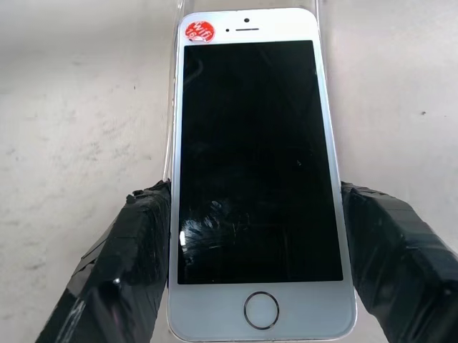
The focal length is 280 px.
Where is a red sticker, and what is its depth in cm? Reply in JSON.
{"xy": [199, 30], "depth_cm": 11.2}
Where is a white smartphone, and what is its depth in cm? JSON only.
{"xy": [260, 261], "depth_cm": 8.6}
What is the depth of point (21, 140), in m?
0.114
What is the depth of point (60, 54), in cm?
11.9
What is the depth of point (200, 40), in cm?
11.1
